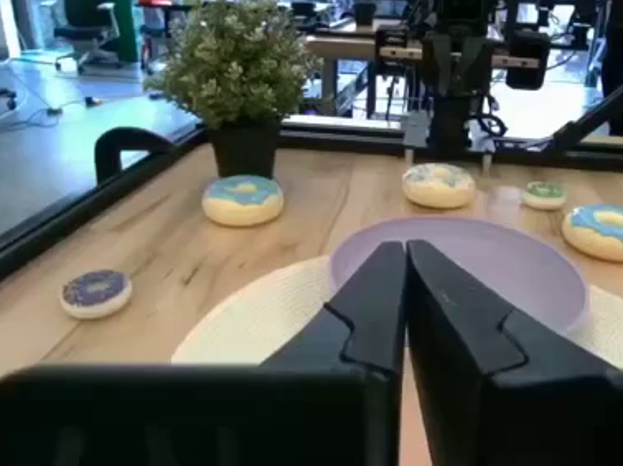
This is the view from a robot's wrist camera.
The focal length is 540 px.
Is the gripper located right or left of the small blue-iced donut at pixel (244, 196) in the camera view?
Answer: Right
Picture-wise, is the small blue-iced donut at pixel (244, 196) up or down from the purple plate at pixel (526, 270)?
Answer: Up
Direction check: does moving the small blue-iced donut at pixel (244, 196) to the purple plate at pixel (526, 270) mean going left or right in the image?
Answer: Right
